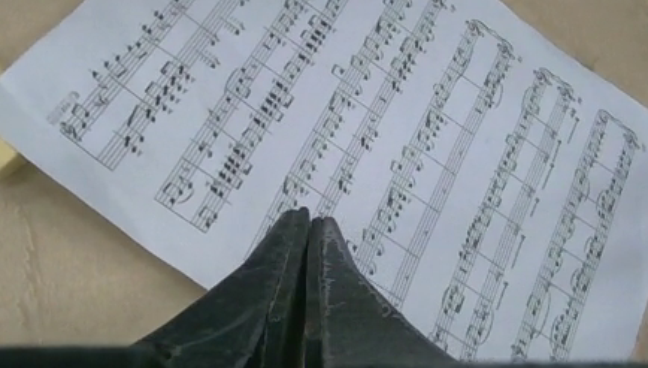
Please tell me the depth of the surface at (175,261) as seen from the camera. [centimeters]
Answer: 23.6 cm.
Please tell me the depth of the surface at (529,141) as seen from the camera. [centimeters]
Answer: 32.4 cm.
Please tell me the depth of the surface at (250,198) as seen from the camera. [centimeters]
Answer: 26.0 cm.
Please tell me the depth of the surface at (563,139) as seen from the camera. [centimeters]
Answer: 33.2 cm.
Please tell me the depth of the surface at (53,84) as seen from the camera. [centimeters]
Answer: 22.8 cm.
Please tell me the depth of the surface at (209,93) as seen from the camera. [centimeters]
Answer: 26.5 cm.
